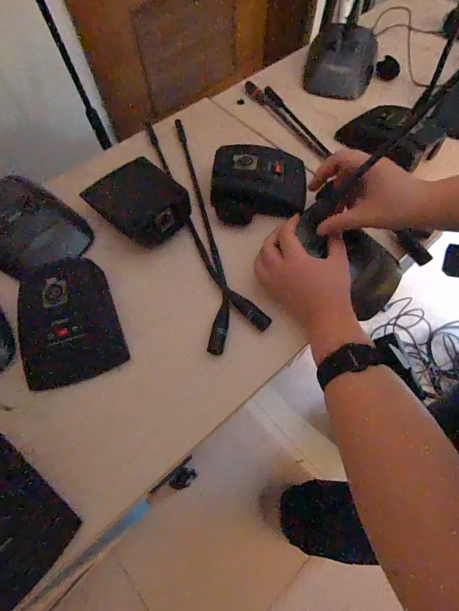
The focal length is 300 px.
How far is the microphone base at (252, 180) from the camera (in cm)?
41.9
